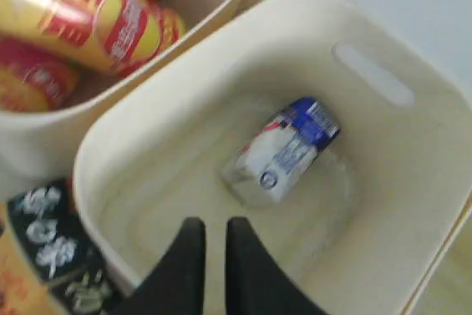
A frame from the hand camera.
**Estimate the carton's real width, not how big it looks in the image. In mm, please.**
about 47 mm

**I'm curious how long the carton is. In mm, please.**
about 108 mm

